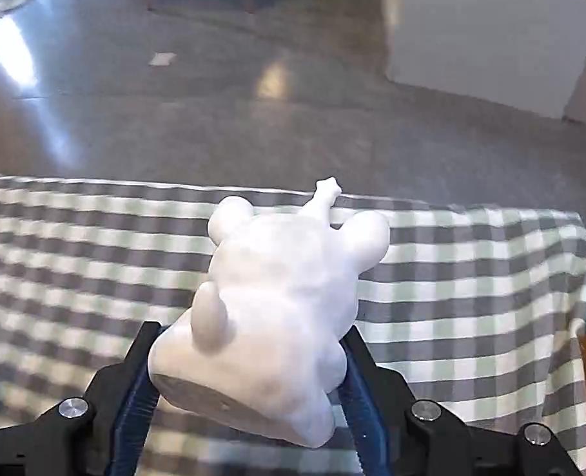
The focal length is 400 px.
Need depth of pixel column 70, row 316 from the camera. Use centimetres.
=> About 16.8 cm.
Pick the nearer of pixel column 21, row 271 and pixel column 208, row 37.
=> Pixel column 21, row 271.
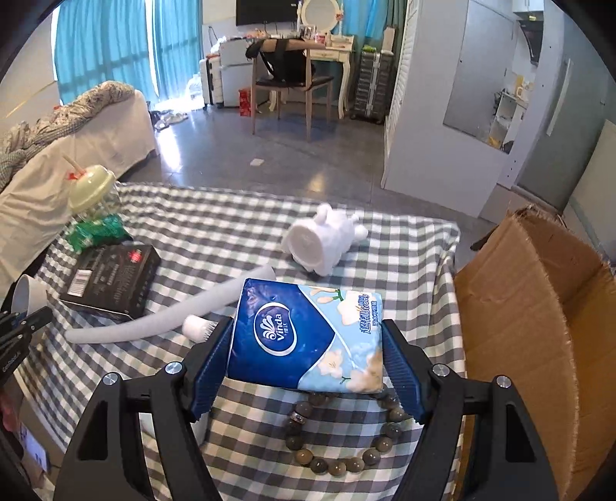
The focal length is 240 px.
Need depth of pixel column 427, row 78 from the camera. Use centimetres.
=> About 68.3 cm.
Pick the nearer of pixel column 263, row 105 and pixel column 326, row 58.
=> Pixel column 326, row 58.
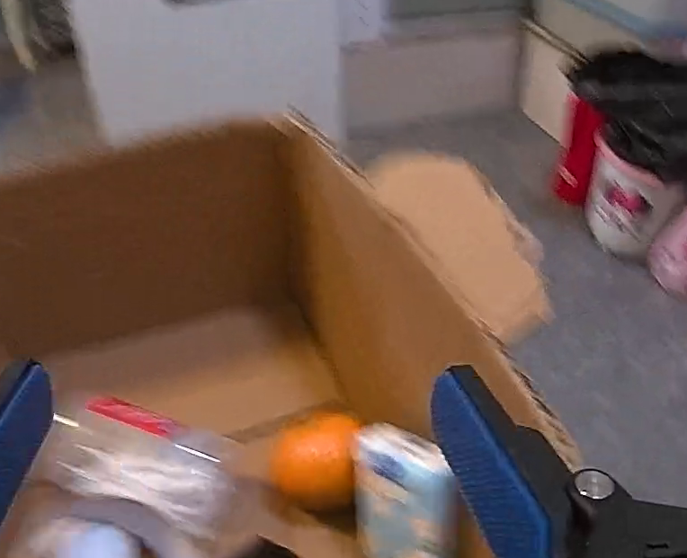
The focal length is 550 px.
Need depth of pixel column 540, row 145 from the camera. Use centimetres.
=> About 148.7 cm.
Pick the nearer of pixel column 355, row 230 and pixel column 232, row 287.
=> Pixel column 355, row 230.
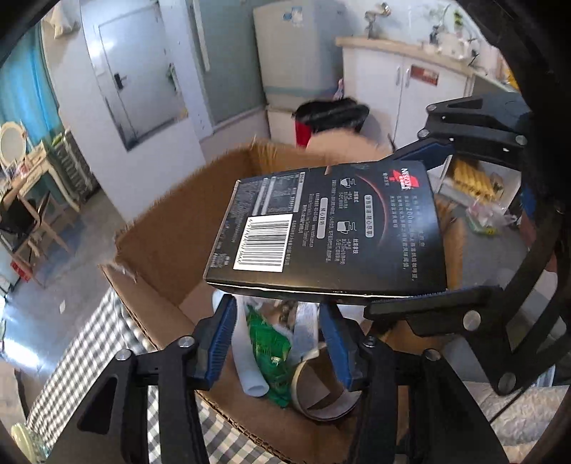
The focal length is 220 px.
Need depth of pixel column 416, row 266 from the camera. Use centimetres.
=> About 7.6 cm.
Pick the nearer of pixel column 297, row 116 and pixel column 267, row 388.
=> Pixel column 267, row 388.
